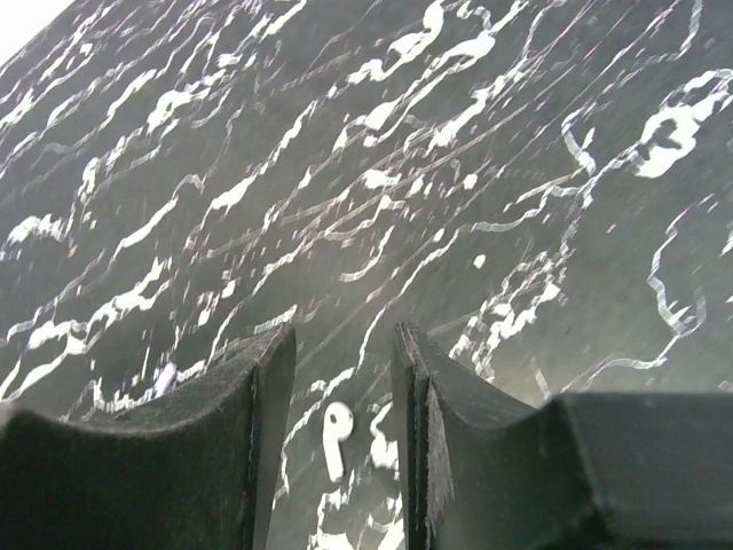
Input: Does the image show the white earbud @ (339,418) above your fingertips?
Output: no
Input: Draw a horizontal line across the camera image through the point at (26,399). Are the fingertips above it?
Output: yes
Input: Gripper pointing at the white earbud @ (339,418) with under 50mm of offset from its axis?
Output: no
